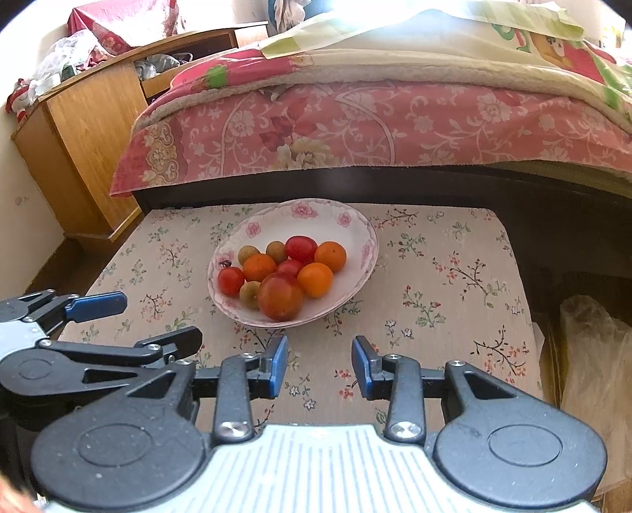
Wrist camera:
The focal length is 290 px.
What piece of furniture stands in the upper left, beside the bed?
A wooden cabinet
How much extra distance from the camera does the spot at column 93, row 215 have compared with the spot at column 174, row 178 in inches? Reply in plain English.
I'd say 11.3 inches.
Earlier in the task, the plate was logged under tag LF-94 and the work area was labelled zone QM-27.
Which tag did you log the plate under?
The plate was logged under tag LF-94.
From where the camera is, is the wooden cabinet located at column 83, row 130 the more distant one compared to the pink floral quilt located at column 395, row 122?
yes
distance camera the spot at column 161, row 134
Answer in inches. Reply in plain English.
Looks like 15.8 inches.
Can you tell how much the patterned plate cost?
No, I can't tell the price of the plate from a photo.
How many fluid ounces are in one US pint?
16 fluid ounces
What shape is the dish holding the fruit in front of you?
The dish is round, though it looks oval from this angle.
